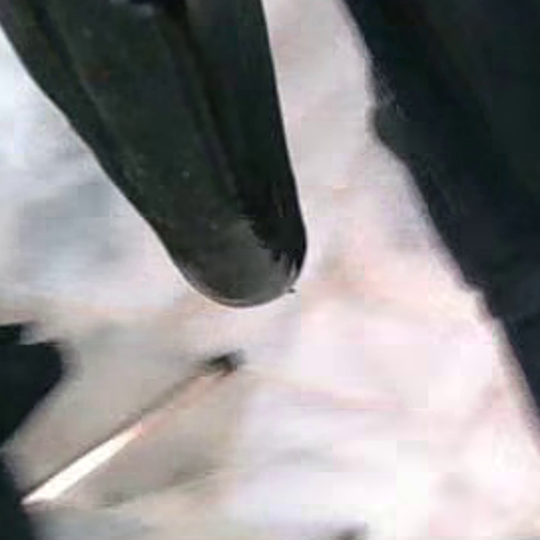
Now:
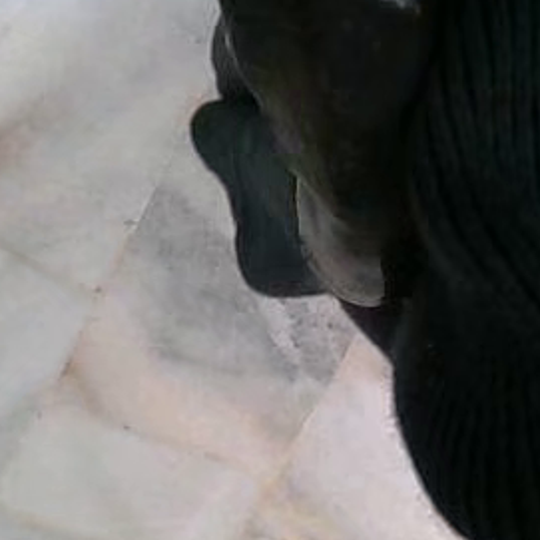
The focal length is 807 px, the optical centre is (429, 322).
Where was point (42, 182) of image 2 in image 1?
[287, 105]
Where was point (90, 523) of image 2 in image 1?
[362, 389]
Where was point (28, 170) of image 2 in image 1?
hidden
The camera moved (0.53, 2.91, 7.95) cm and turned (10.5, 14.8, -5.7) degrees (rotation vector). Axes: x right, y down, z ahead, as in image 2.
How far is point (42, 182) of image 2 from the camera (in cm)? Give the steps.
Match in image 1: (287, 105)
Lens distortion: small
With the camera's turn undone = (287, 105) rotated by (-10.5, -14.8, 5.7) degrees = (82, 223)
Parallax in y = 223 − 182 = 41 px
Pixels from centre = 223 − 322 = -99 px
Depth = (focal length × move down − pixels from centre × move ahead) ÷ parallax = (807 × 2.91 − (-99) × 7.95) ÷ 41 = (2348.37 − (-787.05)) ÷ 41 = 3135.42 ÷ 41 = 76.5 cm
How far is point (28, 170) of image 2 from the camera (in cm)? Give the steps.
Match in image 1: hidden, so can't triangulate
Depth ≈ 75.9 cm
